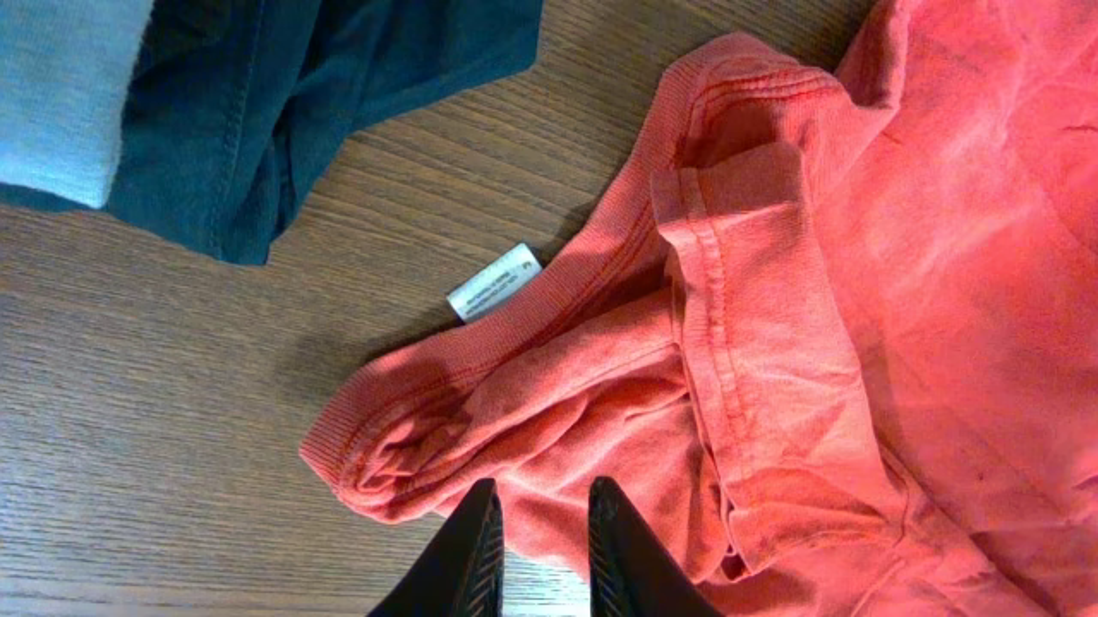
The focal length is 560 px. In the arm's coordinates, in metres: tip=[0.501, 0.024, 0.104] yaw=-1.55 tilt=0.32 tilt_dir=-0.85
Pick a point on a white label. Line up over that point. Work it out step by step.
White label: at (494, 281)
Where the gripper would land: (476, 333)
Error right in the picture ≈ 0.007 m
Error up in the picture ≈ 0.017 m
Picture right, in the arm's axes = (cos(yaw), sin(yaw)) = (cos(-1.55), sin(-1.55)) = (0.021, -1.000)
Picture up, in the arm's axes = (-sin(yaw), cos(yaw)) = (1.000, 0.021)
Move = error right × picture right + error up × picture up = 0.007 × (0.021, -1.000) + 0.017 × (1.000, 0.021) = (0.017, -0.007) m
New position = tip + move = (0.501, 0.024) + (0.017, -0.007) = (0.518, 0.017) m
Distance to move = √(0.017² + (-0.007)²) = 0.018 m
Lined up before moving (within 0.02 m)? 0.018 < 0.02, so yes
